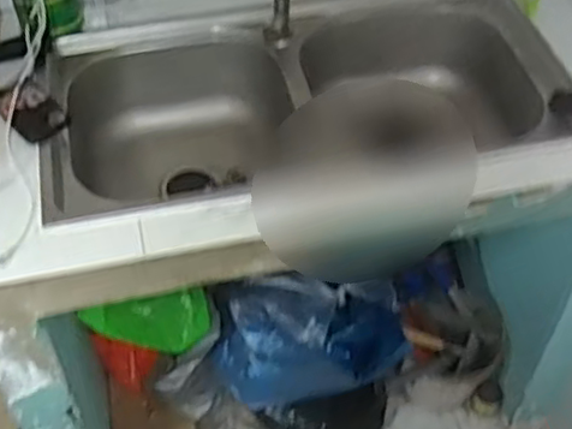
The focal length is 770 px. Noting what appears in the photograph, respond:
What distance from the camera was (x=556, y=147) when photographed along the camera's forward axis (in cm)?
106.9

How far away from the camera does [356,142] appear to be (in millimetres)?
1350

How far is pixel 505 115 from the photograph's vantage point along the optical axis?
1257 mm

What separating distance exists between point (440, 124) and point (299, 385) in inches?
20.84

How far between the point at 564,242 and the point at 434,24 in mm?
399

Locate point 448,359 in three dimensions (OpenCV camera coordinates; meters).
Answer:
(0.312, 0.279, 1.451)

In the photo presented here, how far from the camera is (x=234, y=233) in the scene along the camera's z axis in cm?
97.2

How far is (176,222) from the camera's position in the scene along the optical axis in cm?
97.6

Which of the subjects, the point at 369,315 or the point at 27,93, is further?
the point at 369,315

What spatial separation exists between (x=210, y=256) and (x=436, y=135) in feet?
1.717

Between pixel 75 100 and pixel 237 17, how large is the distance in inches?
11.37

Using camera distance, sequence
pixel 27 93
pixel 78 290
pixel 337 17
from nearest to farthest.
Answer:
1. pixel 78 290
2. pixel 27 93
3. pixel 337 17

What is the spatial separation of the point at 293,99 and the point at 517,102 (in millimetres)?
348

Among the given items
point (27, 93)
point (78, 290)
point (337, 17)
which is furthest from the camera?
point (337, 17)

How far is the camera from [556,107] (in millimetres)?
1121

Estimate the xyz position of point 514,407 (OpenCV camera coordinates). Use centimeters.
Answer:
(46.2, 39.1, 152.1)

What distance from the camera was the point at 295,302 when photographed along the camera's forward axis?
1340 mm

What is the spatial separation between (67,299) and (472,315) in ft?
2.829

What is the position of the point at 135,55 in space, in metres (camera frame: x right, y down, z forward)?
(-0.236, -0.244, 1.232)

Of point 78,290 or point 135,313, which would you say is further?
point 135,313

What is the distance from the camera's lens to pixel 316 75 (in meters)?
1.307

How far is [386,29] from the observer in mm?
1282

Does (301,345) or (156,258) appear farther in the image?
(301,345)
